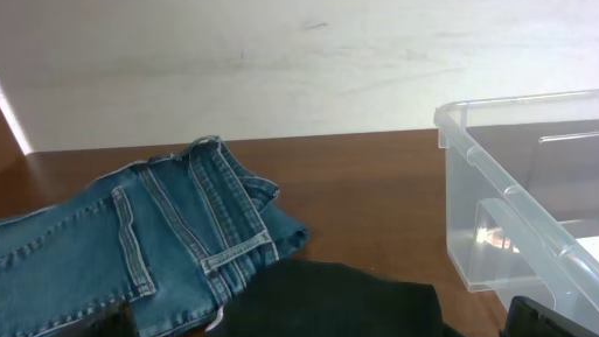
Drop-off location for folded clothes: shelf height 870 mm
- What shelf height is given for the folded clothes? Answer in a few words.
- 870 mm
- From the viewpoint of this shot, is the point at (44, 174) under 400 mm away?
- no
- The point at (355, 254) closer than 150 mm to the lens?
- no
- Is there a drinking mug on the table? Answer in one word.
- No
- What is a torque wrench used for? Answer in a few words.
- Tightening bolts to a set torque
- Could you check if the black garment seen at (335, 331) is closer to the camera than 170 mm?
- no
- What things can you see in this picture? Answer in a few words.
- Blue denim, black cloth, clear plastic bin, brown table
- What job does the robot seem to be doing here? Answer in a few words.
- Sorting clothes, perhaps into a bin
